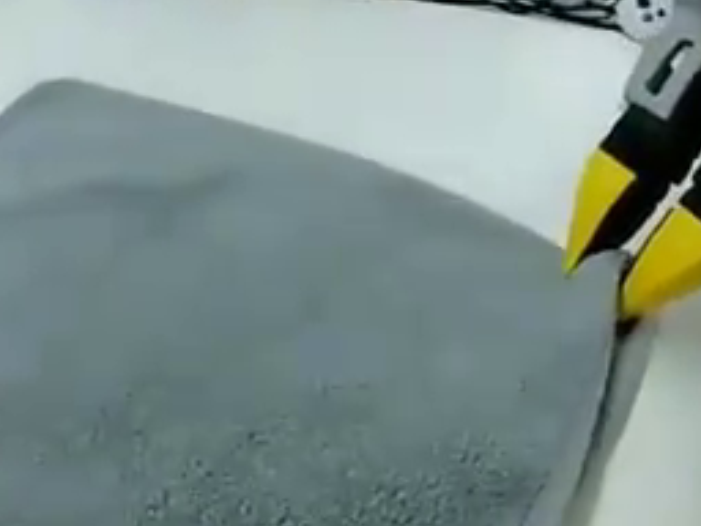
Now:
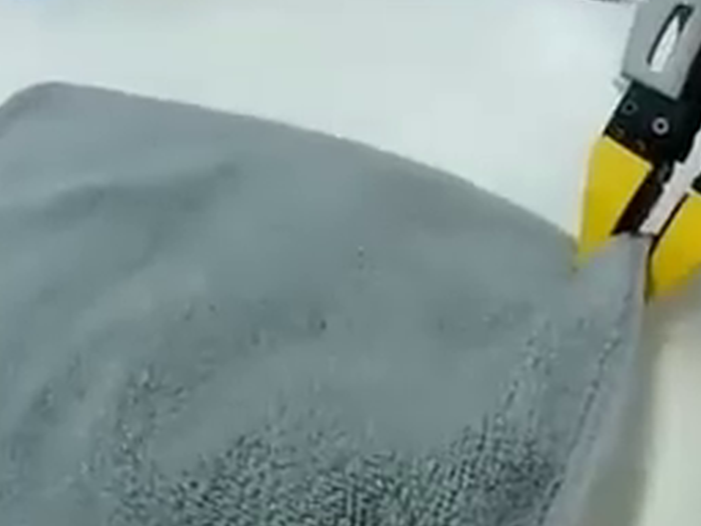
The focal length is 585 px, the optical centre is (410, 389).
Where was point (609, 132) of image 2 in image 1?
moved
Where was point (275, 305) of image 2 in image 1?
[473, 271]
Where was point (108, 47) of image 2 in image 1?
[202, 38]
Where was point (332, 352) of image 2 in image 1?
[534, 311]
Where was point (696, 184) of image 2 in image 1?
moved
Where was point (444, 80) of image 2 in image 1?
[546, 107]
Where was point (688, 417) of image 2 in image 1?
out of view
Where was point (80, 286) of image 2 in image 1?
[271, 237]
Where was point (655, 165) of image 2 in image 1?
moved
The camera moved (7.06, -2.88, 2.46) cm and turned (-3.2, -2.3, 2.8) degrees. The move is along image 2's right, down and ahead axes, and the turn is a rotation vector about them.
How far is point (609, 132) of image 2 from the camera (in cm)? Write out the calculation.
In image 1: it moved, so can't triangulate
Estimated depth ≈ 17.6 cm
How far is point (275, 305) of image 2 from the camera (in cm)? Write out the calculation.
In image 1: (473, 271)
Lens distortion: small
With the camera's turn undone = (473, 271) rotated by (3.2, 2.3, -2.8) degrees = (491, 232)
Parallax in x = 491 - 275 = 216 px
Pixels from centre = 491 - 410 = 81 px
Depth = (focal length * move right - pixels from centre * move ahead) / parallax = (585 * 7.06 - 81 * 2.46) / 216 = (4130.1 - 199.26) / 216 = 3930.84 / 216 = 18.2 cm
